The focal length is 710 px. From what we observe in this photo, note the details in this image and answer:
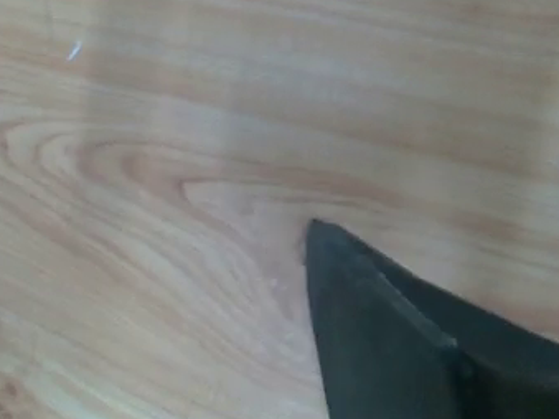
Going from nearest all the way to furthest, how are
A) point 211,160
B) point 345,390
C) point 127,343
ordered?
point 345,390 → point 211,160 → point 127,343

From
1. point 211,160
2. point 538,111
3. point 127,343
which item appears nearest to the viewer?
point 538,111

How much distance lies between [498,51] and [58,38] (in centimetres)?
13.2

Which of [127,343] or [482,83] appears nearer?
[482,83]

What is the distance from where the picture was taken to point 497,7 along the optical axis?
0.182 meters

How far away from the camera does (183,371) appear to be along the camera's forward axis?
23.1 centimetres

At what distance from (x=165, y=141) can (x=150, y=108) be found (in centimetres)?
1.1

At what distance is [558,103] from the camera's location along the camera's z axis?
0.183 m

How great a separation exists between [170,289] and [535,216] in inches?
4.18

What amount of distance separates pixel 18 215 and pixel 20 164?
0.019 meters

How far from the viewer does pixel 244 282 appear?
0.218 metres

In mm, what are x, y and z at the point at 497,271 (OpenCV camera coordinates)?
(54, 15, 195)

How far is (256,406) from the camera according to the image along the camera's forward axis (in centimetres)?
22.5

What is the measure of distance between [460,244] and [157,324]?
9.7cm

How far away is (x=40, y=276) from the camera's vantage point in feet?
0.797

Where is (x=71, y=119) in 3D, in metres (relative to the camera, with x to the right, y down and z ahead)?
(-0.069, -0.030, 0.227)

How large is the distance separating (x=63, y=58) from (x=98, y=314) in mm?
87

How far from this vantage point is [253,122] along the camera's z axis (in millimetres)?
208

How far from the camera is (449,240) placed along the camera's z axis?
0.197m

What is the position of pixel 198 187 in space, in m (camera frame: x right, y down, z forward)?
(-0.025, -0.007, 0.217)

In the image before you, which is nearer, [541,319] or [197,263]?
[541,319]

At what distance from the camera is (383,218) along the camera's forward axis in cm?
20.1

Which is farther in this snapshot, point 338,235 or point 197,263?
point 197,263
